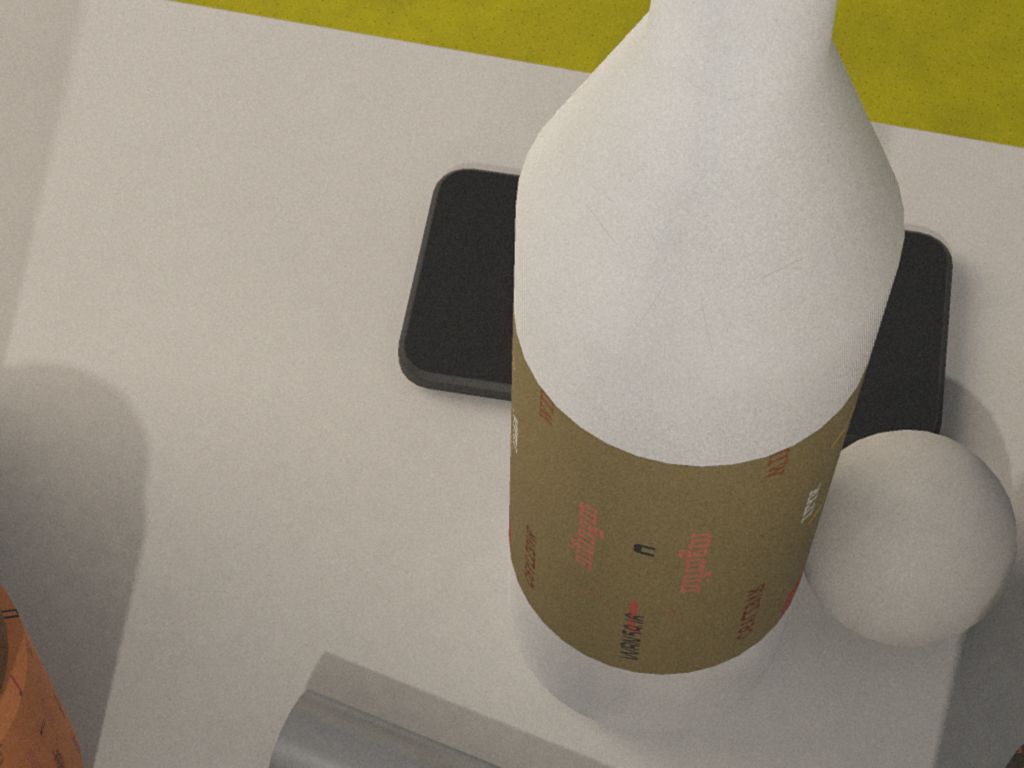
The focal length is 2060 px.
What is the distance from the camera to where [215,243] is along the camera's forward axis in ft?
2.042

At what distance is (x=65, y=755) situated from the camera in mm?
509

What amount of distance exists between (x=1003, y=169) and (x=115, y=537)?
0.292 m

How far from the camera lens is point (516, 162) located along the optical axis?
2.095ft

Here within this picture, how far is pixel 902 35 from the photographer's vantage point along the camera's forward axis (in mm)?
1591

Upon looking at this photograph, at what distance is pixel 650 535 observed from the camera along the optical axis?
0.445m

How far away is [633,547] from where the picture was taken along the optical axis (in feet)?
1.485

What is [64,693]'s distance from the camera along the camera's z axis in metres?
0.549

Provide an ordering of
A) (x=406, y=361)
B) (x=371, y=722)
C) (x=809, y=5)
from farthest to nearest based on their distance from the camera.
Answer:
(x=406, y=361)
(x=371, y=722)
(x=809, y=5)

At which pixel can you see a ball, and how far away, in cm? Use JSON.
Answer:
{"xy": [912, 539], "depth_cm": 51.5}

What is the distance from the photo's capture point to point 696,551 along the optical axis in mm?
450

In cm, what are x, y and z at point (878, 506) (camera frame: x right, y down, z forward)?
(9.2, 3.1, 52.0)

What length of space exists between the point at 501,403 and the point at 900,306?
120 mm

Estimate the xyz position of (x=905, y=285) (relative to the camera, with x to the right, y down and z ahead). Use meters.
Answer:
(0.116, -0.029, 0.608)

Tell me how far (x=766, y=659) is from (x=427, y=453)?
11.5 centimetres

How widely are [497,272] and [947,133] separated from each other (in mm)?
1004

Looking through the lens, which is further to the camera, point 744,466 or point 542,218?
point 744,466

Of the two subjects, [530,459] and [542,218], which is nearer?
[542,218]
